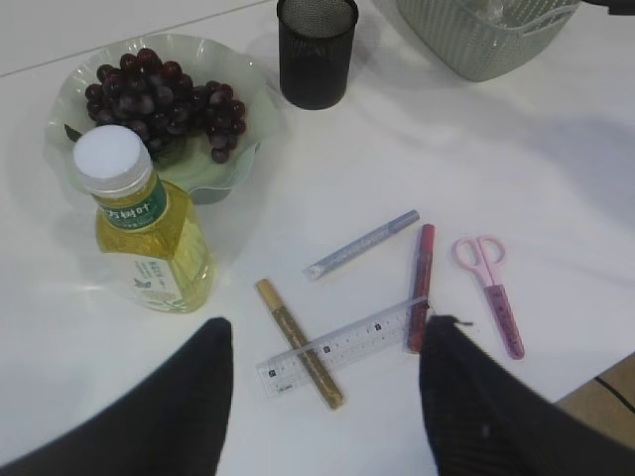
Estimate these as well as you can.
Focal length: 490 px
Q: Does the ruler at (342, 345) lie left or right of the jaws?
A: right
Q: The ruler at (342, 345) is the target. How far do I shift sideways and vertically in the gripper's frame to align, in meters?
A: right by 0.018 m, then down by 0.188 m
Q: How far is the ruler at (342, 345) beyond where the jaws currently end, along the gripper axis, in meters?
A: 0.266 m
